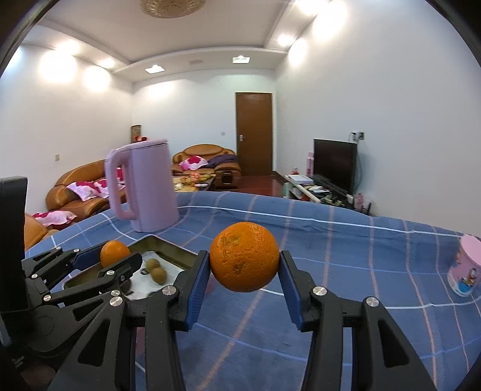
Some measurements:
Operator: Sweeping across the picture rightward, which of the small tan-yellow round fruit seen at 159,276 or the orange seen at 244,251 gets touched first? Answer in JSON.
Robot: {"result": "the small tan-yellow round fruit"}
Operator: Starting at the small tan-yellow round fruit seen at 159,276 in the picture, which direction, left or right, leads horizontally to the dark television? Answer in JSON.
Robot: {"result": "right"}
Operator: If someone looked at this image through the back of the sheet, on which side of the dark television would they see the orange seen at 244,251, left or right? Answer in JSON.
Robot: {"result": "right"}
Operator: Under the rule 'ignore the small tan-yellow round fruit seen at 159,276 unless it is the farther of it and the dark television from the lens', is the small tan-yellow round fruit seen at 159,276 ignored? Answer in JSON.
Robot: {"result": "yes"}
